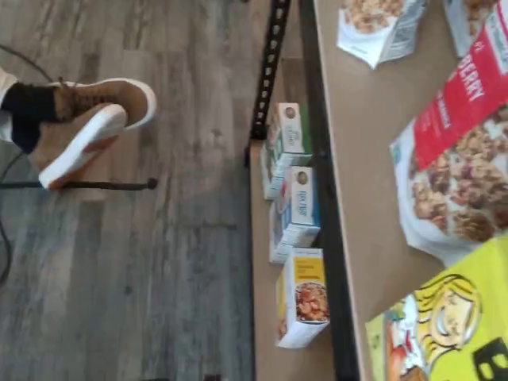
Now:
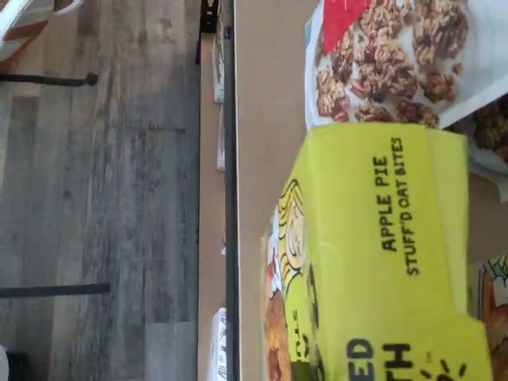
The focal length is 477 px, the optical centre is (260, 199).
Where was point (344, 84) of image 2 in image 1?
[443, 194]
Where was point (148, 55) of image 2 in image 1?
[201, 161]
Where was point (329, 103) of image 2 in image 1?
[427, 208]
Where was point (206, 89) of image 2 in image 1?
[256, 188]
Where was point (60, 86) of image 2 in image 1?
[124, 190]
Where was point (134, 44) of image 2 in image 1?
[189, 151]
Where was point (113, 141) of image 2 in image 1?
[171, 239]
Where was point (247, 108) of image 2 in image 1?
[350, 213]
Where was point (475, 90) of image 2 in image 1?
out of view
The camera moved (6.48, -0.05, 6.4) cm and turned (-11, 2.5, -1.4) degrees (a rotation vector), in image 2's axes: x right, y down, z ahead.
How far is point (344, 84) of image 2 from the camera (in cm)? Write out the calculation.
In image 1: (443, 194)
Lens distortion: small
Corrected for the turn = (443, 194) rotated by (11, -2.5, 1.4) degrees = (424, 106)
Shift in x = 424 - 344 = 80 px
Pixels from centre = 424 - 260 = 164 px
Depth = (focal length * move right - pixels from centre * move ahead) / shift = (477 * 6.48 - 164 * 6.4) / 80 = (3090.96 - 1049.6) / 80 = 2041.36 / 80 = 25.5 cm
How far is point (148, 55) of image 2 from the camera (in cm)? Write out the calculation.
In image 1: (201, 161)
Lens distortion: small
Corrected for the turn = (201, 161) rotated by (11, -2.5, 1.4) degrees = (179, 64)
Shift in x = 179 - 148 = 31 px
Pixels from centre = 179 - 260 = -81 px
Depth = (focal length * move right - pixels from centre * move ahead) / shift = (477 * 6.48 - (-81) * 6.4) / 31 = (3090.96 - (-518.4)) / 31 = 3609.36 / 31 = 116.4 cm
